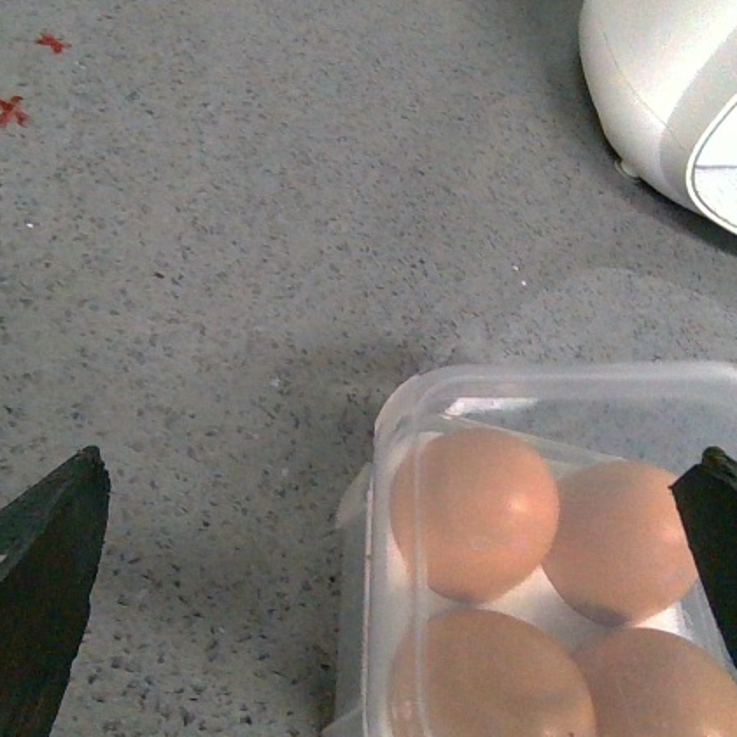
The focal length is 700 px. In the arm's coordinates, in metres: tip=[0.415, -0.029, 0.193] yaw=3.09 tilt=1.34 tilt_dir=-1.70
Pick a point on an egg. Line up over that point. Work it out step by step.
Egg: pixel (473, 496)
Where the gripper would land: (222, 703)
Gap right in the image ≈ 0.041 m
Gap up in the image ≈ 0.032 m
Image right, in the arm's axes = (cos(yaw), sin(yaw)) = (cos(3.09), sin(3.09)) = (-0.999, 0.052)
Image up, in the arm's axes = (-sin(yaw), cos(yaw)) = (-0.052, -0.999)
Move = gap right · image right + gap up · image up = 0.041 · (-0.999, 0.052) + 0.032 · (-0.052, -0.999) = (-0.043, -0.030) m
Target = tip + move = (0.415, -0.029) + (-0.043, -0.030) = (0.372, -0.059) m
Distance to move = √((-0.043)² + (-0.030)²) = 0.052 m
Lined up to begin with (within 0.02 m)? 0.052 ≥ 0.02, so no
